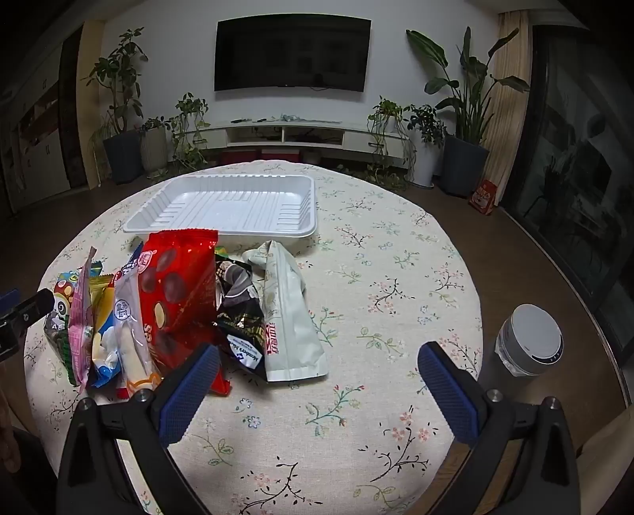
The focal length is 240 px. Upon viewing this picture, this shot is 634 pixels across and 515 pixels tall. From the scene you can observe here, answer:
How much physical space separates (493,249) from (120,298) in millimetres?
1852

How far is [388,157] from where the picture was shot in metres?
1.880

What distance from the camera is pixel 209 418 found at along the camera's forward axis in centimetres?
13.4

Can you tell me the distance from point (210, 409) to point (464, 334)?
0.235 metres

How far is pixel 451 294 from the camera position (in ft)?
0.817

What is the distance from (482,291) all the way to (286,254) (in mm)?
1192

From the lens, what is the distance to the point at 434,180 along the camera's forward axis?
6.780 ft

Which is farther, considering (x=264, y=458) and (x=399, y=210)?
(x=399, y=210)

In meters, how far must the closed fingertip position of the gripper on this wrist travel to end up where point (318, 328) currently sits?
0.078

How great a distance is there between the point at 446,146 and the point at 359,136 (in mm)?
821

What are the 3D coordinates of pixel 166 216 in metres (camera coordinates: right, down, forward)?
(-0.245, -0.093, 0.329)

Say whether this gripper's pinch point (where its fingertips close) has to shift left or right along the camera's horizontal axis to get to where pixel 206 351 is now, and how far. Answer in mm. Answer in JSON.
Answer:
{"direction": "left", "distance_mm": 47}

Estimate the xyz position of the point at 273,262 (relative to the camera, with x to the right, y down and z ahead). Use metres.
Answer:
(-0.039, -0.011, 0.209)

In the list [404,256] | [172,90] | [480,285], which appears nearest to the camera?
[404,256]

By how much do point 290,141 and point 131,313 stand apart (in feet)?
6.789

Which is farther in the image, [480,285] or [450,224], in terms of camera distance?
[450,224]

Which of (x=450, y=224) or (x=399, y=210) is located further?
(x=450, y=224)

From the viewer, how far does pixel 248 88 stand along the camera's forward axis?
5.418ft

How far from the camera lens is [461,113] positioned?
158.6 cm

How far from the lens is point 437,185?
2.065 metres

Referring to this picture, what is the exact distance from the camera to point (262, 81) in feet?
5.275

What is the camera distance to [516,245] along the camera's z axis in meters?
1.480

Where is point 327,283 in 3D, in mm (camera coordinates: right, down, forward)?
(10, 9, 251)

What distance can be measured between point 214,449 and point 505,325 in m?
0.631

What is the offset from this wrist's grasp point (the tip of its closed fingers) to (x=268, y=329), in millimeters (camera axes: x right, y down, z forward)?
(-38, 3, 42)

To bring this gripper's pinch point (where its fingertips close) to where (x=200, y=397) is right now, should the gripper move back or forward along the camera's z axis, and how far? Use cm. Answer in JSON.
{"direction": "back", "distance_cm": 5.0}

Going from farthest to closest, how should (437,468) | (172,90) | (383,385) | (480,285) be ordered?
(172,90), (480,285), (383,385), (437,468)
